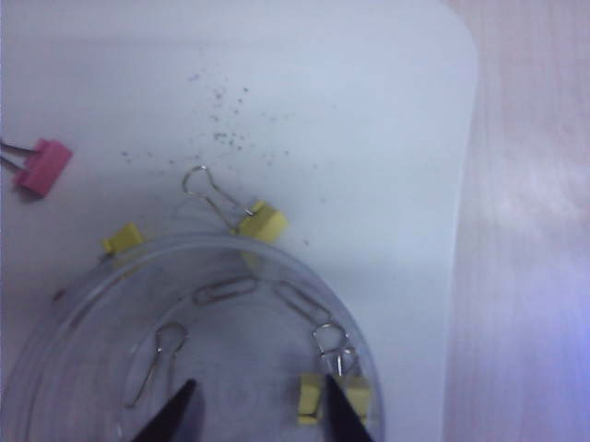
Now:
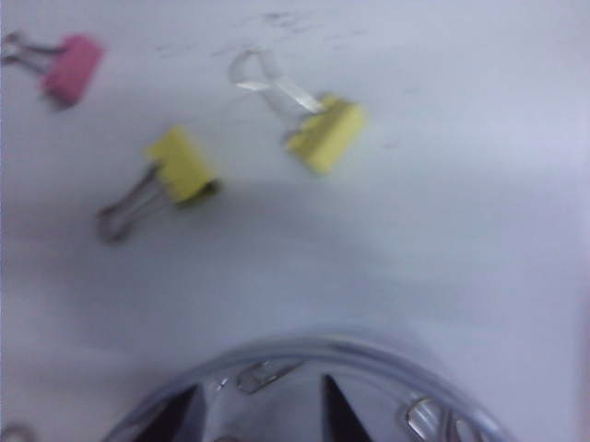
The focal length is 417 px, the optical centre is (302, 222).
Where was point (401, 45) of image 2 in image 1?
[318, 165]
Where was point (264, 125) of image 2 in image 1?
[207, 223]
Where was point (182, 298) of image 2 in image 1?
[126, 372]
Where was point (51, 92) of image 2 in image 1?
[24, 187]
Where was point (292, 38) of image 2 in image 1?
[234, 154]
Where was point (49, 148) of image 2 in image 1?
[16, 235]
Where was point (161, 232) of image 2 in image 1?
[112, 312]
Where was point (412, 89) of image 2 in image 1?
[326, 200]
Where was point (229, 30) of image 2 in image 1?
[183, 144]
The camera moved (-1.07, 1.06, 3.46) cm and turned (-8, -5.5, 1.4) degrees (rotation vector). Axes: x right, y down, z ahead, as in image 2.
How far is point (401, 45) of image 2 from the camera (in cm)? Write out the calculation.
Same point in image 1: (318, 165)
Lens distortion: small
Without the rotation = (318, 165) rotated by (8, 5.5, -1.4) degrees = (357, 102)
Parallax in y = 102 - 45 = 57 px
Pixels from centre = 102 - 222 = -120 px
Depth = (focal length * move down - pixels from centre * move ahead) / parallax = (417 * 1.06 - (-120) * 3.46) / 57 = (442.02 - (-415.2)) / 57 = 857.22 / 57 = 15.0 cm
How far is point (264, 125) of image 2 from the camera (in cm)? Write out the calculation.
Same point in image 1: (207, 223)
Lens distortion: small
Without the rotation = (207, 223) rotated by (8, 5.5, -1.4) degrees = (247, 167)
Parallax in y = 167 - 125 = 42 px
Pixels from centre = 167 - 222 = -55 px
Depth = (focal length * move down - pixels from centre * move ahead) / parallax = (417 * 1.06 - (-55) * 3.46) / 42 = (442.02 - (-190.3)) / 42 = 632.32 / 42 = 15.1 cm
